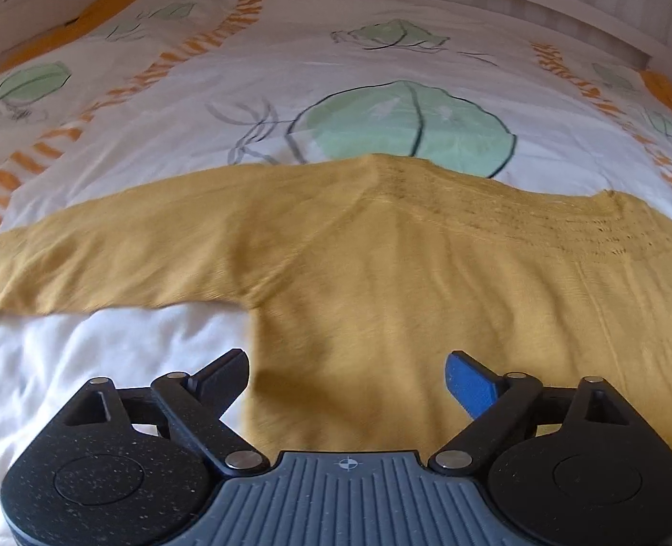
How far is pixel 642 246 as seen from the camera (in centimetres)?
21.8

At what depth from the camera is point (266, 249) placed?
21.2 cm

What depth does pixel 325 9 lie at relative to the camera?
0.777 meters

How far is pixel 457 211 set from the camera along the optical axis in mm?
245

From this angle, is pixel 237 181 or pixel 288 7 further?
pixel 288 7

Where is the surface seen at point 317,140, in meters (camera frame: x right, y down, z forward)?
(-0.018, -0.125, 0.320)

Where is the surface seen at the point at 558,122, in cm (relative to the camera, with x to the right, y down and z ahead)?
(30.6, -21.0, 39.0)

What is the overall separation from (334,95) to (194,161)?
211 mm

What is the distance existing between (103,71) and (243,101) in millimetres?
369

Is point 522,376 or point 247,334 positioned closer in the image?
point 522,376

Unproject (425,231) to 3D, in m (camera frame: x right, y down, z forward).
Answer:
(0.059, -0.027, 0.229)

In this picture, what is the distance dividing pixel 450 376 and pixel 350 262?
9.7 cm

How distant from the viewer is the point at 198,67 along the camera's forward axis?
0.488 meters

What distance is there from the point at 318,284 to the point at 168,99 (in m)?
0.381

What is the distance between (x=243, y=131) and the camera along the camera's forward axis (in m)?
0.335

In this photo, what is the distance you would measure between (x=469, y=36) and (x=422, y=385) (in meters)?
0.927

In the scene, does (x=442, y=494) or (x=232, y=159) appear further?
(x=232, y=159)

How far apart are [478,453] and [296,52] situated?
65.9 centimetres

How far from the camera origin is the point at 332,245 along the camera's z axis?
21.8cm

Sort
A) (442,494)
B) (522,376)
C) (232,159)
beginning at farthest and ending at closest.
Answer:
(232,159) > (522,376) > (442,494)

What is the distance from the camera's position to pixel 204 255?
8.00 inches

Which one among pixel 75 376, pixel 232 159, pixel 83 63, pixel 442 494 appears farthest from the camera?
pixel 83 63

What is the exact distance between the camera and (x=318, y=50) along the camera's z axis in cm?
56.4
